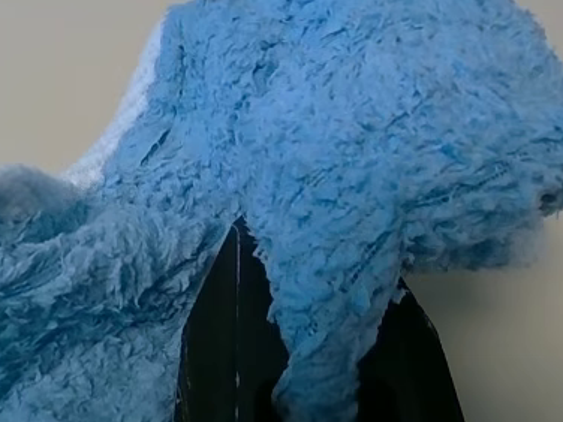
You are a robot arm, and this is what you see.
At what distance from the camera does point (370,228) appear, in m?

~0.080 metres

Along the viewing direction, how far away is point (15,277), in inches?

~3.5 inches

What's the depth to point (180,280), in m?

~0.103 metres

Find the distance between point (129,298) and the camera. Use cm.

~10.0 centimetres

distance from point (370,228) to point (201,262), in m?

~0.036 metres

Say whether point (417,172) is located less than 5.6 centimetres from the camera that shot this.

no

